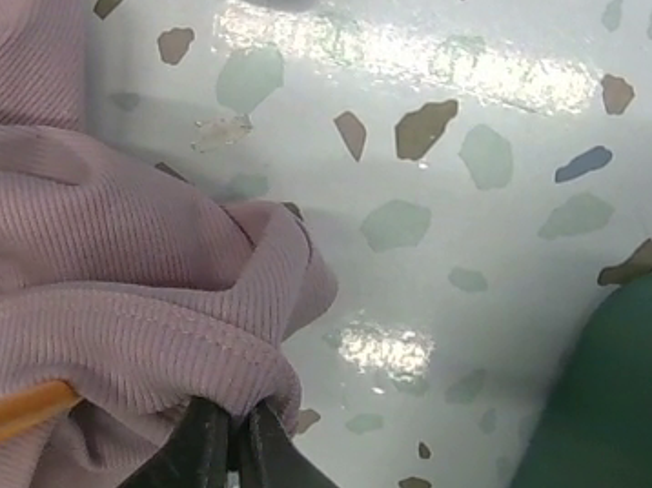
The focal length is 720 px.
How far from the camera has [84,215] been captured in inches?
6.41

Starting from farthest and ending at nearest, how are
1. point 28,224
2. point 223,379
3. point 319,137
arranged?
point 319,137 → point 28,224 → point 223,379

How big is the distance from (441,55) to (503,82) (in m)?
0.018

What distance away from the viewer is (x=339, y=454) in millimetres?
222

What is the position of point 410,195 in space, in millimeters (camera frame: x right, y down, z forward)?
(23, -13, 208)

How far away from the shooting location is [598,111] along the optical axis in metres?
0.208

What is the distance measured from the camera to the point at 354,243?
0.210 meters

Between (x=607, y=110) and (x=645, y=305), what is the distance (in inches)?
2.13

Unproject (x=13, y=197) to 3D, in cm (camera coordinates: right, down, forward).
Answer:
(-7.1, -1.1, 15.8)

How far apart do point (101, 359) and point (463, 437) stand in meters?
0.126

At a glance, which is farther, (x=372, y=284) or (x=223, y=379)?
(x=372, y=284)

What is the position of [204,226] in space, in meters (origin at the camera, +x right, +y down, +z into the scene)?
(-0.029, -0.004, 0.172)

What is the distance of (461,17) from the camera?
201mm

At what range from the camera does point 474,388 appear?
0.725 feet

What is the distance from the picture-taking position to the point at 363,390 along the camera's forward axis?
21.9cm

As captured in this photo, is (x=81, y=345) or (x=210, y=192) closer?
(x=81, y=345)

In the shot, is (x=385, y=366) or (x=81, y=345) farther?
(x=385, y=366)

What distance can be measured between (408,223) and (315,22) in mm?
60

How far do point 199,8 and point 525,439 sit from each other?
0.522 feet

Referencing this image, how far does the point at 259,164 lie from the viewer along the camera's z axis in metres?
0.203

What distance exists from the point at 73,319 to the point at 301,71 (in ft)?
0.307

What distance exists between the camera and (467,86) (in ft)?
0.669

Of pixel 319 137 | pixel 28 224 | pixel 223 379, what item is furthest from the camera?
pixel 319 137
